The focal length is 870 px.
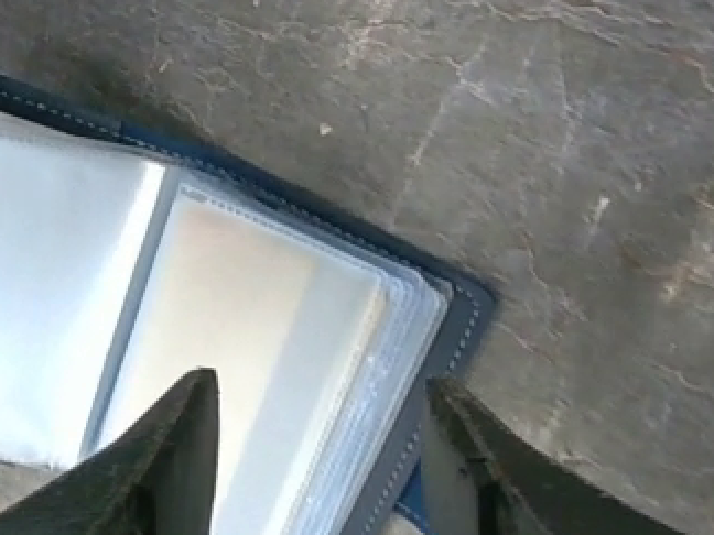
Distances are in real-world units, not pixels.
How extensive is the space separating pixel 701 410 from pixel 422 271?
70 mm

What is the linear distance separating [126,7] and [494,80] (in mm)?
93

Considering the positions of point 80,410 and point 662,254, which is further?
point 80,410

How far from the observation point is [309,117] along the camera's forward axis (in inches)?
8.13

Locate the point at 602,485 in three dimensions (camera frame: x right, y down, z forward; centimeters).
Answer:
(5.8, 5.2, 20.6)

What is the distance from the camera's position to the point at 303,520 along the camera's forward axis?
0.22m

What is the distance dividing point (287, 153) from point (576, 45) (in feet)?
0.23

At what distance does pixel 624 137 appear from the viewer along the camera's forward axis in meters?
0.19

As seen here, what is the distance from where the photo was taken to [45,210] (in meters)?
0.20

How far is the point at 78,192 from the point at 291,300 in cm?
5.7

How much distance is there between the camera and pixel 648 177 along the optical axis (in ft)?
0.62

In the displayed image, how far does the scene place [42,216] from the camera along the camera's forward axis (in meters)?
0.20

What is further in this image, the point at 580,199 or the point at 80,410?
the point at 80,410

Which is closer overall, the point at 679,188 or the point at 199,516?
the point at 199,516

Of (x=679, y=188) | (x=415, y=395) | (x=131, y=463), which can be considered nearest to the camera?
(x=131, y=463)

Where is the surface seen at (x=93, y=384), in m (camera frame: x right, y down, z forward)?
(-0.069, 0.031, 0.224)

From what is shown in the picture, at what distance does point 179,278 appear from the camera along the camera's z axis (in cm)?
20.8

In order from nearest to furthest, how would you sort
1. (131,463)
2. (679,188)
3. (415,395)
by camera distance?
1. (131,463)
2. (679,188)
3. (415,395)

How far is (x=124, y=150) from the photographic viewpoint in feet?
0.66

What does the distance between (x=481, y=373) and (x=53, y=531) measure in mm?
140

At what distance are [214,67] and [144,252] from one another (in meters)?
0.05

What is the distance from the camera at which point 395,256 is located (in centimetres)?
20.5

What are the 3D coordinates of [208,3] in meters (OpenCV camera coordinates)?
(-0.036, -0.063, 0.208)
